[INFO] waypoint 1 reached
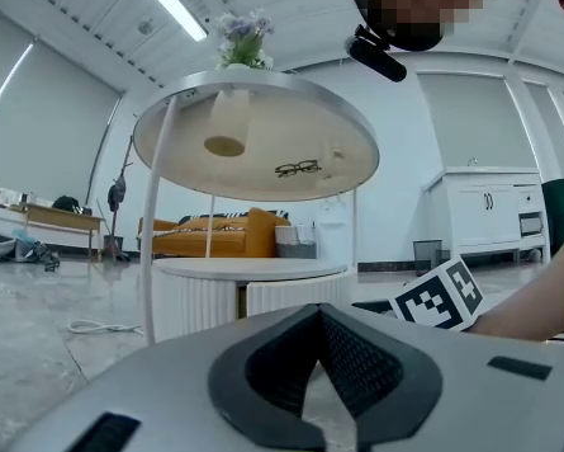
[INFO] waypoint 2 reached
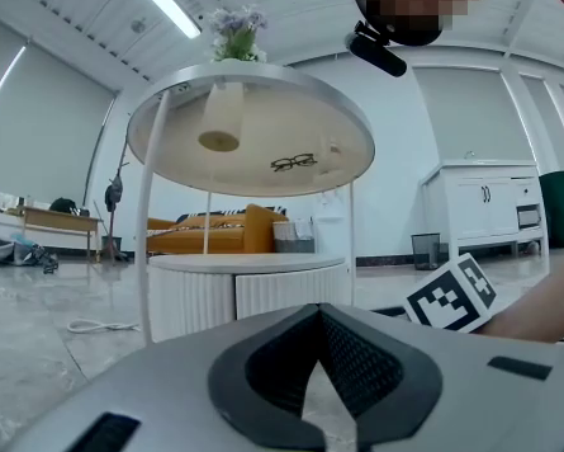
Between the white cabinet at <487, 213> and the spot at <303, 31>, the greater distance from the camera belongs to the spot at <303, 31>.
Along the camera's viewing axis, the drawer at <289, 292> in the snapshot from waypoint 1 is 0.8 ft out.
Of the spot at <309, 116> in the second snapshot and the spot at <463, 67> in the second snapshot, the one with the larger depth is the spot at <463, 67> in the second snapshot.
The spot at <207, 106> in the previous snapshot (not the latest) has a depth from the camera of 0.8 ft.
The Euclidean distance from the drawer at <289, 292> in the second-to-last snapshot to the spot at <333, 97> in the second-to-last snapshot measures 0.9 ft.
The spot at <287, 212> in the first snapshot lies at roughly 6.7 ft from the camera.
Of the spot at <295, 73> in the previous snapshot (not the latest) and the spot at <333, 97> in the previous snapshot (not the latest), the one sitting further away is the spot at <295, 73> in the previous snapshot (not the latest).
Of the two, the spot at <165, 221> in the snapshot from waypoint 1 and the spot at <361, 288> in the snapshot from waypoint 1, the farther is the spot at <165, 221> in the snapshot from waypoint 1.
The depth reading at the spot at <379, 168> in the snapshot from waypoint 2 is 5.6 ft.
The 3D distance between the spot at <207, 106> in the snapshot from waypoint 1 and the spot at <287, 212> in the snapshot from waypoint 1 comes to 6.0 ft.
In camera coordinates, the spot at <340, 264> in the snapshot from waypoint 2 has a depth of 1.1 ft.
